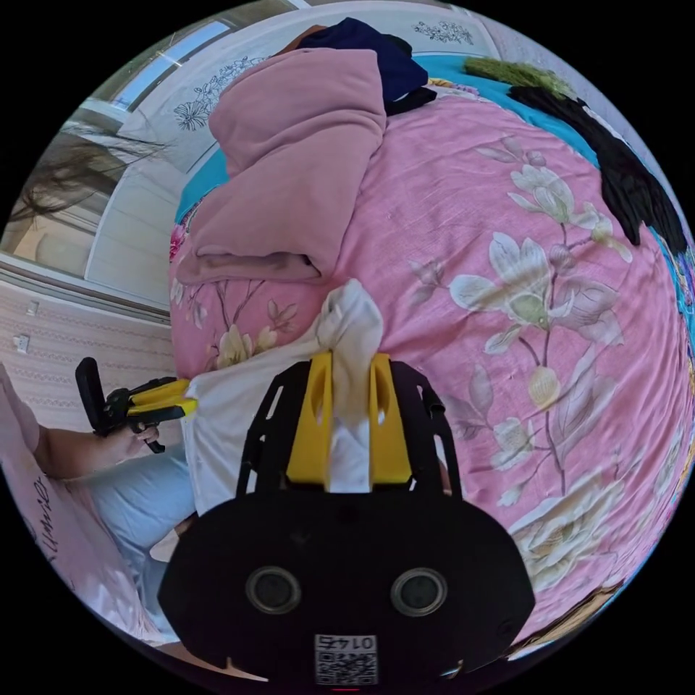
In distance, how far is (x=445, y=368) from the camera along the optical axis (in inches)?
5.31

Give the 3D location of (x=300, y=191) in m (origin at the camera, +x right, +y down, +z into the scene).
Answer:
(-0.044, -0.150, 0.148)

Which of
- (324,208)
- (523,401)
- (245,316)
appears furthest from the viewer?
(245,316)

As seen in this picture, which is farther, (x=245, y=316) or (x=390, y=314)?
(x=245, y=316)

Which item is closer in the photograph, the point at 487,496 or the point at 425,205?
the point at 487,496

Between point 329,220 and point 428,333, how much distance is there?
0.119m

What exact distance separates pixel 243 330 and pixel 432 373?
189 millimetres

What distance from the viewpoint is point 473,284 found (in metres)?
0.130

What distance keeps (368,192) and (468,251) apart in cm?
11.3

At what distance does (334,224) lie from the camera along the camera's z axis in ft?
0.480

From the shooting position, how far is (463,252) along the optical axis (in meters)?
0.133

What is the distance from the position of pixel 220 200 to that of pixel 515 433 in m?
0.428

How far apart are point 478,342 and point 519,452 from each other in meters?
0.090

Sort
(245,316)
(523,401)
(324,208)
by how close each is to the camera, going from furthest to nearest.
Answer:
(245,316)
(324,208)
(523,401)

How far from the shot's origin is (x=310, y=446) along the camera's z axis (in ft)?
0.222

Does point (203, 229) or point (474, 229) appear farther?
point (203, 229)

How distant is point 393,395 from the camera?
0.287 ft

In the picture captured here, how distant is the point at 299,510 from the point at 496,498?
0.159 meters

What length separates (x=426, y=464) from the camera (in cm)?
6.1

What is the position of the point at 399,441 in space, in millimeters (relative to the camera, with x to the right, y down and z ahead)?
(18, 31, 69)

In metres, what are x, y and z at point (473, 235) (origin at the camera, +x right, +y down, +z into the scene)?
(0.101, -0.097, 0.130)

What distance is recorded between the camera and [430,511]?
4.3cm

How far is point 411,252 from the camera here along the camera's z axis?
0.147m
